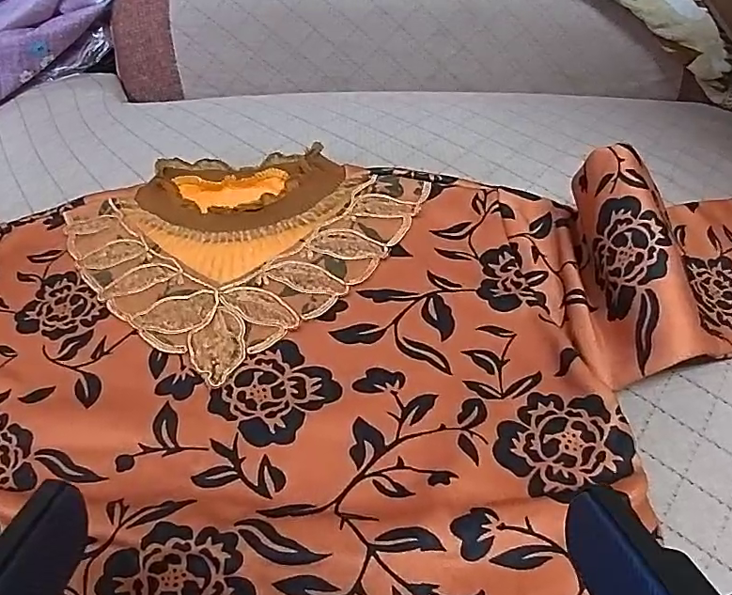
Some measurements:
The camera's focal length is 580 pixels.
Taking the spot at pixel 630,483 as the closer one, how much farther is the spot at pixel 638,52? Measure in centimeters. Number only.

33

I want the one farther from the camera, the spot at pixel 171,265 or the spot at pixel 552,198.

spot at pixel 552,198

Which has the larger depth value, the spot at pixel 688,439 or the spot at pixel 320,283?

spot at pixel 320,283

How much distance lies between the spot at pixel 454,320 and the spot at pixel 630,483, point to point? Measure in centimeters. Number only.

13

